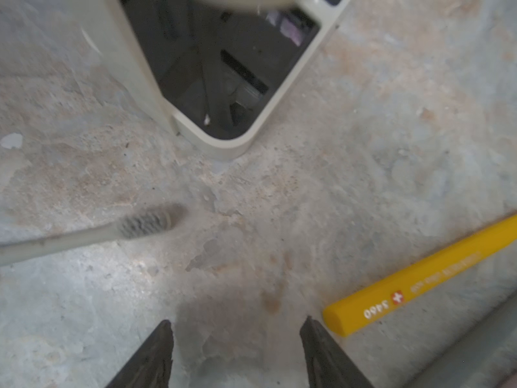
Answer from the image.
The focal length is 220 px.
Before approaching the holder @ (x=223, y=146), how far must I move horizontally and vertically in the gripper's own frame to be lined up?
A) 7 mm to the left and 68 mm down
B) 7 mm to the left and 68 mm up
B
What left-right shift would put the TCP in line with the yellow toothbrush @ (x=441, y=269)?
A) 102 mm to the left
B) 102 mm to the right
B
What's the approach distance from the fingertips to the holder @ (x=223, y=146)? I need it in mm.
30 mm
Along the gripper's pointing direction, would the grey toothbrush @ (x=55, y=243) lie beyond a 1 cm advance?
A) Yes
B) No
A
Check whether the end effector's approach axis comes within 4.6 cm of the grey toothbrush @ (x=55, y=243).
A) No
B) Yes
A
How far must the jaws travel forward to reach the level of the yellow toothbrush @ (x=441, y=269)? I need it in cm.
2.3 cm
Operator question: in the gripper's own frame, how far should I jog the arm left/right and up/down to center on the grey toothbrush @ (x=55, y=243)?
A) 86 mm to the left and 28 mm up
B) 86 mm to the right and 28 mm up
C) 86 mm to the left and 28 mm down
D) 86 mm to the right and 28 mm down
A
